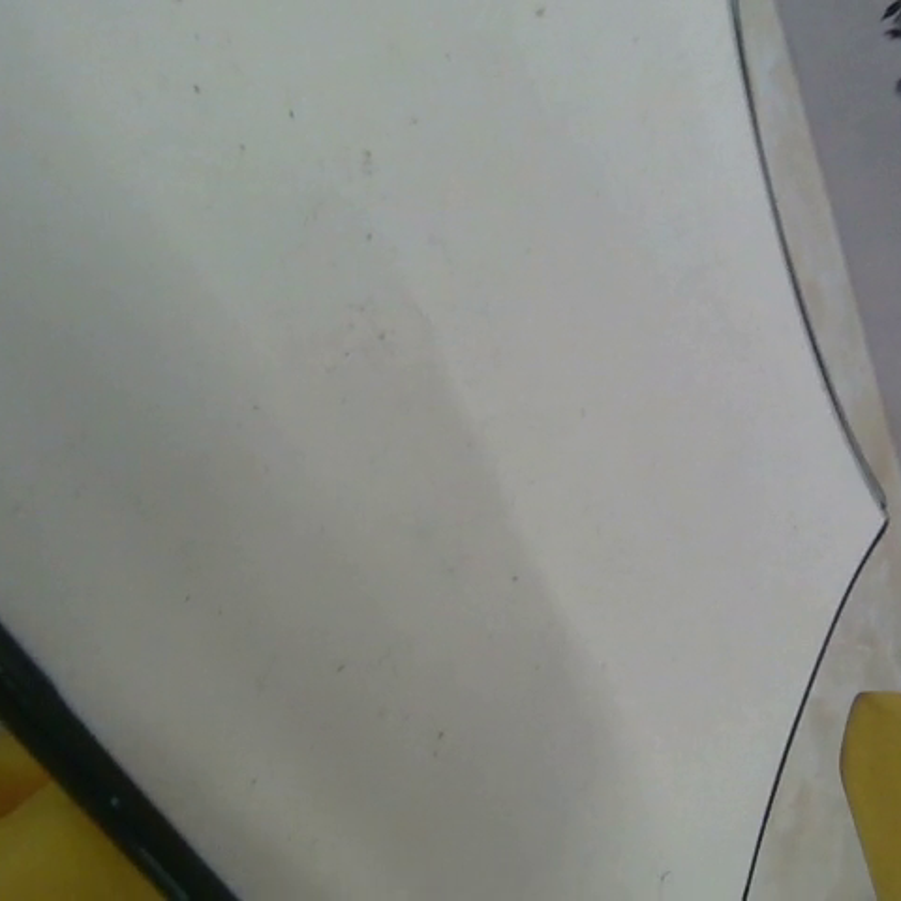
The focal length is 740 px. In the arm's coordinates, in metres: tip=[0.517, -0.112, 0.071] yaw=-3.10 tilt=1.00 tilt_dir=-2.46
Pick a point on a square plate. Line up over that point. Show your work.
Square plate: at (417, 376)
Spot straight below the gripper: (306, 669)
Offset right in the image ≈ 0.022 m
Offset up in the image ≈ 0.054 m
Image right, in the arm's axes = (cos(yaw), sin(yaw)) = (cos(-3.10), sin(-3.10)) = (-0.999, -0.042)
Image up, in the arm's axes = (-sin(yaw), cos(yaw)) = (0.042, -0.999)
Move = offset right × image right + offset up × image up = 0.022 × (-0.999, -0.042) + 0.054 × (0.042, -0.999) = (-0.020, -0.055) m
Goal = tip + move = (0.517, -0.112) + (-0.020, -0.055) = (0.497, -0.167) m
Distance to move = √((-0.020)² + (-0.055)²) = 0.059 m
Lined up before the move (within 0.02 m)? 0.059 ≥ 0.02, so no
